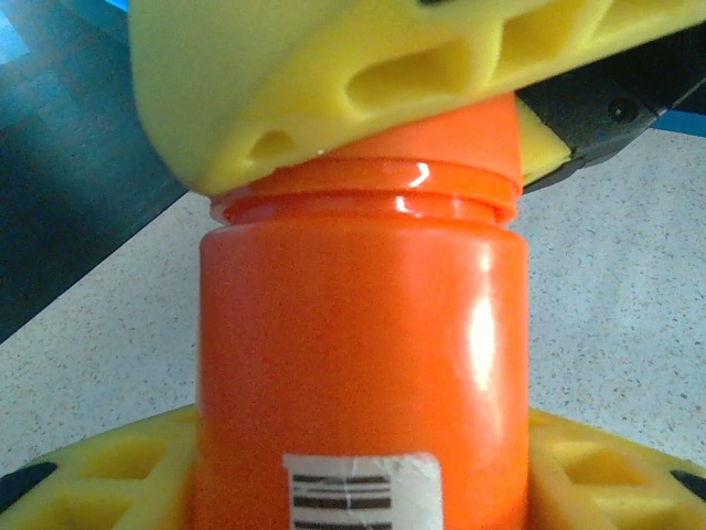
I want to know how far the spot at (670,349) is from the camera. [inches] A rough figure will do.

About 13 in.

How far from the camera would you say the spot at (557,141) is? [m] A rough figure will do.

About 0.09 m.

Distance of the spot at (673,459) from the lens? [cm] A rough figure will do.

About 6 cm.

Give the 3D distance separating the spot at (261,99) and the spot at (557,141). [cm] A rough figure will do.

About 8 cm.

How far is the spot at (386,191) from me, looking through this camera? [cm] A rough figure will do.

About 5 cm.

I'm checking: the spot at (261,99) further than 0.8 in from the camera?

Yep.

